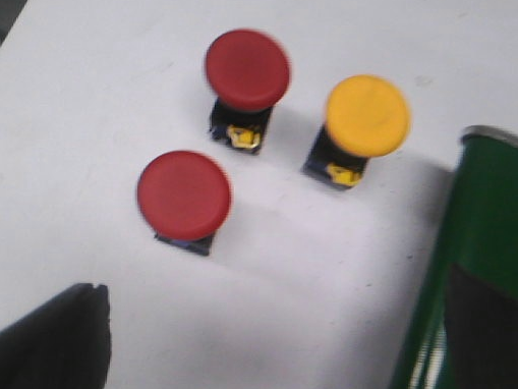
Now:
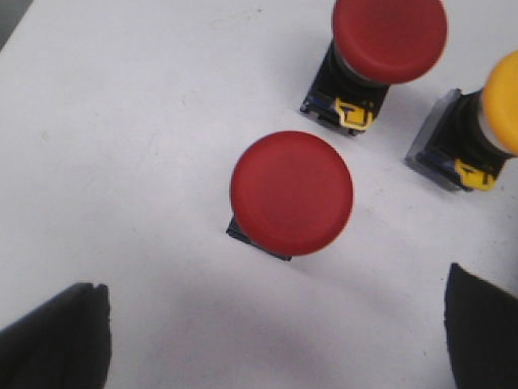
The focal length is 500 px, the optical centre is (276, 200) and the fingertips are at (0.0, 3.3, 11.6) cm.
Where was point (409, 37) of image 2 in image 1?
[262, 75]
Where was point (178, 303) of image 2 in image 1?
[123, 302]
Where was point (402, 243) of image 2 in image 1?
[305, 236]
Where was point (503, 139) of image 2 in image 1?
[342, 143]
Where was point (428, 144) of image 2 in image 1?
[310, 154]
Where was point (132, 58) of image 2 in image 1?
[70, 109]
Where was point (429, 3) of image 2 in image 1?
[273, 50]
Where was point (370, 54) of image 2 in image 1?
[236, 91]
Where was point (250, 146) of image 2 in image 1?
[148, 164]
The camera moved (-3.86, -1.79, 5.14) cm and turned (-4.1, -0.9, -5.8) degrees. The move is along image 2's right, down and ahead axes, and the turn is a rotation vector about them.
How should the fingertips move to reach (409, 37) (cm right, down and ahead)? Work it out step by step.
Same point in image 1: (262, 75)
Lens distortion: small
Corrected for the turn = (262, 75) rotated by (4.1, 0.9, 5.8) degrees = (284, 36)
Parallax in x = 284 - 409 = -125 px
Pixels from centre = 284 - 276 = 8 px
Depth = (focal length · move right - pixels from centre · move ahead) / parallax = (500 · (-3.86) - 8 · 5.14) / (-125) = (-1930 - 41.12) / (-125) = -1971.12 / (-125) = 15.8 cm
Right of the camera = (x - centre x) · depth / focal length = (409 - 276) · 15.8 / 500 = 4.2 cm
Down from the camera = (y - centre y) · depth / focal length = (37 - 200) · 15.8 / 500 = -5.2 cm
From the fingertips = (right, down, depth) - fingertips = (4.2, -5.2, 15.8) - (0.0, 3.3, 11.6) = (4.2, -8.5, 4.2) cm
Would the fingertips close on that exact spot? no
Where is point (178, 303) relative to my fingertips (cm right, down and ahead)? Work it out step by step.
Same point in image 1: (123, 302)
Lens distortion: small
Corrected for the turn = (123, 302) rotated by (4.1, 0.9, 5.8) degrees = (126, 250)
Parallax in y = 250 - 303 = -53 px
Pixels from centre = 250 - 200 = 50 px
Depth = (focal length · move down - pixels from centre · move ahead) / parallax = (500 · (-1.79) - 50 · 5.14) / (-53) = (-895 - 257) / (-53) = -1152 / (-53) = 21.7 cm
Right of the camera = (x - centre x) · depth / focal length = (178 - 276) · 21.7 / 500 = -4.3 cm
Down from the camera = (y - centre y) · depth / focal length = (303 - 200) · 21.7 / 500 = 4.5 cm
From the fingertips = (right, down, depth) - fingertips = (-4.3, 4.5, 21.7) - (0.0, 3.3, 11.6) = (-4.3, 1.2, 10.1) cm
Would the fingertips close on that exact spot? no
